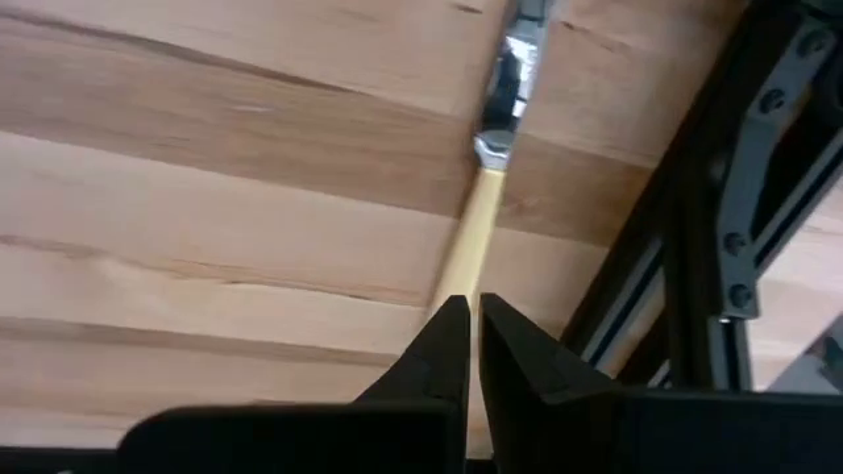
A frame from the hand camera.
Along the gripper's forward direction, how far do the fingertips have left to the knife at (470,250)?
0.088 m

